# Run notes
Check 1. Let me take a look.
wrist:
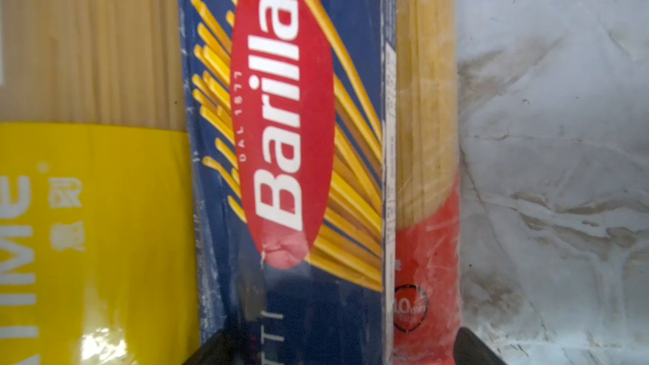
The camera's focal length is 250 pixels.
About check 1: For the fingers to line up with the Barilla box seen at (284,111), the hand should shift 0.6 in left.
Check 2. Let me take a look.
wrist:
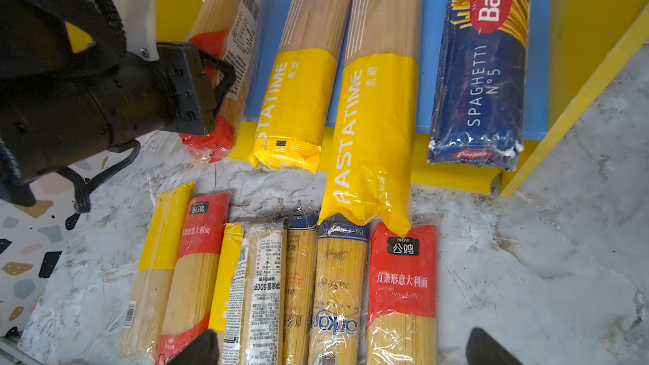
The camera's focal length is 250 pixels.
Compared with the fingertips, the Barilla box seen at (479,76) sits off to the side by 4.2 in right.
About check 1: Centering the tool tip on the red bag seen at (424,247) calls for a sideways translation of 1.5 in right.
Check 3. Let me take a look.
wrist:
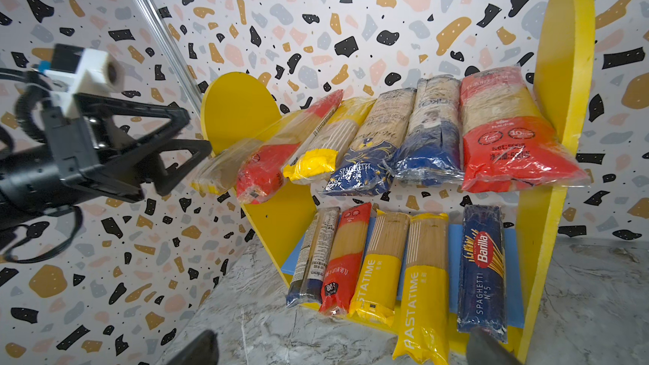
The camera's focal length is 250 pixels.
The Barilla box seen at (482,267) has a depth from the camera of 16.7 in.
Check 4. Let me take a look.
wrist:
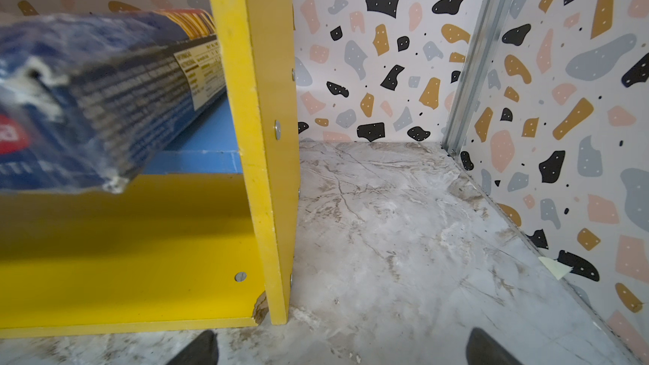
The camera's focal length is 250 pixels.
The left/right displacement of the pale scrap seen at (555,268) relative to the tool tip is 9.1 in right.
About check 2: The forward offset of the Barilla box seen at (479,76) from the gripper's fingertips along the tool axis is 5.9 in.
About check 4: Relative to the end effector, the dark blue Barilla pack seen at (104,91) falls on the left.
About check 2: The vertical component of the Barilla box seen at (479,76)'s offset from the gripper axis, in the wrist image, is 3.1 in up.
